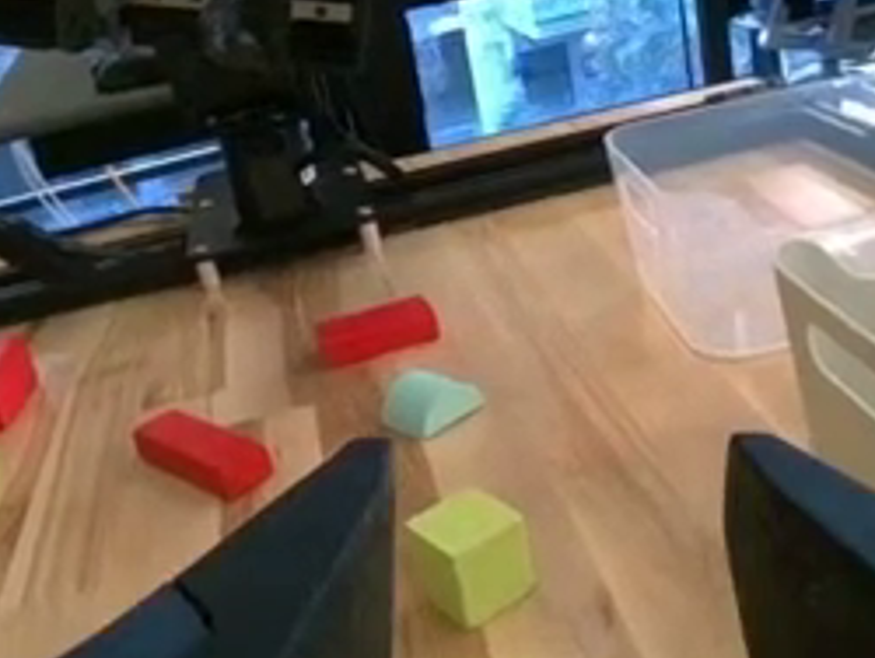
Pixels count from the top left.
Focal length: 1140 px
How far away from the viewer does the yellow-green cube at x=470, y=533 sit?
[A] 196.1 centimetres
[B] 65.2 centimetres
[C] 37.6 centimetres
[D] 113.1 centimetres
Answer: C
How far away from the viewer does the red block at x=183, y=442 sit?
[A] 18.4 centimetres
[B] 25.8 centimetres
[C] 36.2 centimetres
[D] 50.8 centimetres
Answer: D
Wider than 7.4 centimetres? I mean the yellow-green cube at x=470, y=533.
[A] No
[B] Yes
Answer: A
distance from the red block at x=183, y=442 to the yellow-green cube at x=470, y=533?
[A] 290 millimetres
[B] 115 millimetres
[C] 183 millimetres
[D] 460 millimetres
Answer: C
